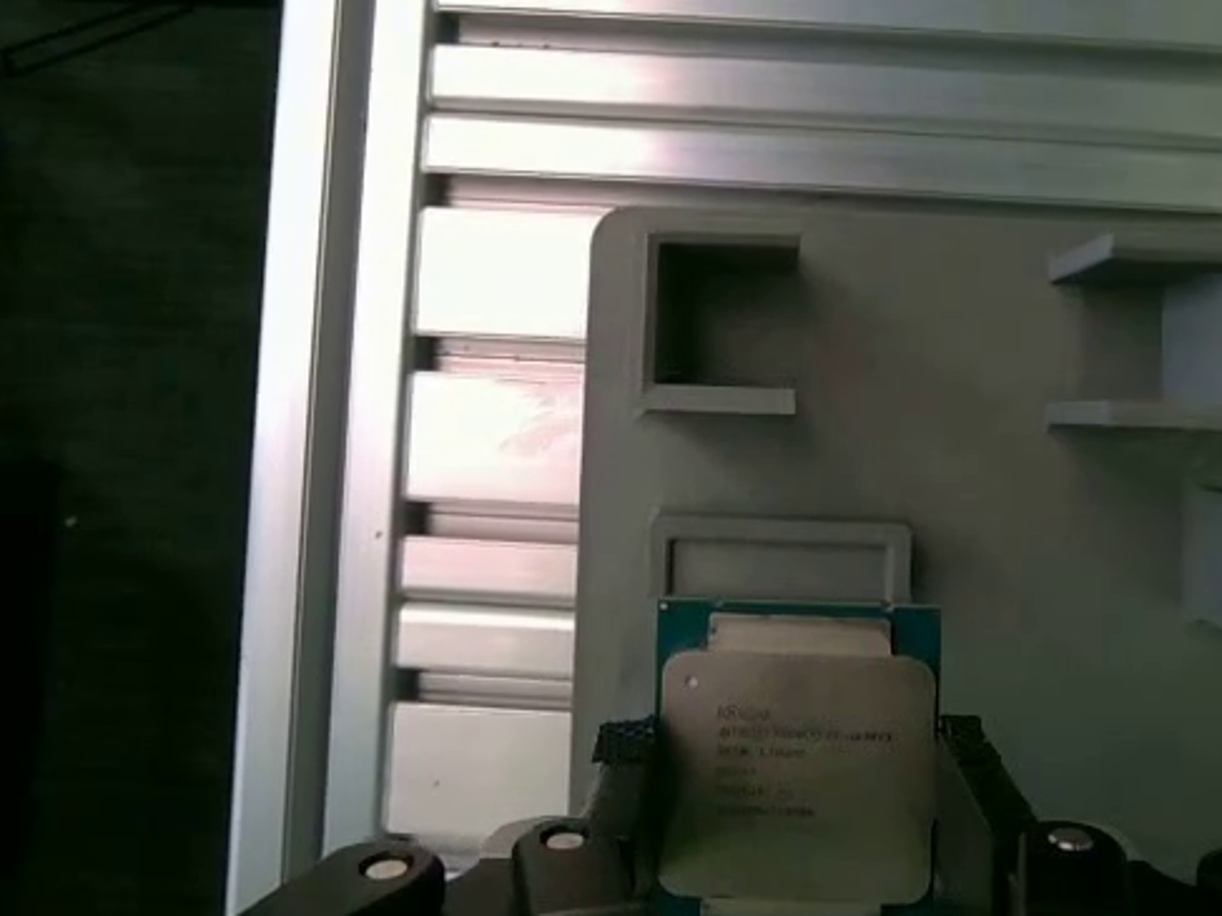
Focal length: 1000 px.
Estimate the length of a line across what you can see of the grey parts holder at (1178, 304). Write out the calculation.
Physical size ≈ 3.8 cm
Edges: (1158, 429), (1162, 235)
Apparent size = √((1162 − 1158)² + (429 − 235)²) = 194 px
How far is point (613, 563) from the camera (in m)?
0.23
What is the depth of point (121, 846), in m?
1.05
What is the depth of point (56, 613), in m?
1.06
